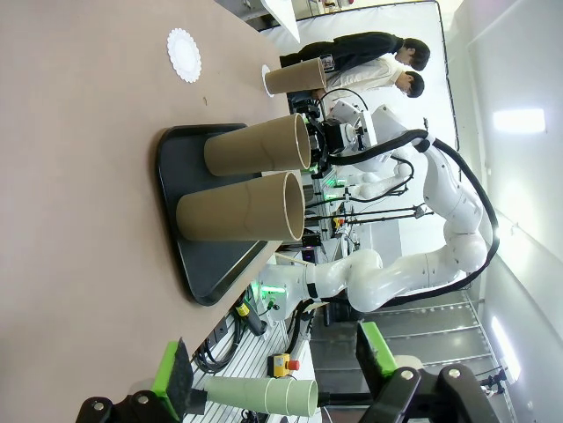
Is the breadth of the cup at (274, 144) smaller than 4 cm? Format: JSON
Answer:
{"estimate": false}
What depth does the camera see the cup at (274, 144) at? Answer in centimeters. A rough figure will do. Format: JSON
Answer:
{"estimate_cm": 45}
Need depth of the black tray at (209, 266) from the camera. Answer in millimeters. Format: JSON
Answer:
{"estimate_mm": 487}
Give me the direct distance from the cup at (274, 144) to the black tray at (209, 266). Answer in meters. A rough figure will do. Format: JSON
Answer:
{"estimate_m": 0.21}
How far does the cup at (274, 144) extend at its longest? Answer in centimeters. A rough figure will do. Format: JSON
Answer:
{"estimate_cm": 17}
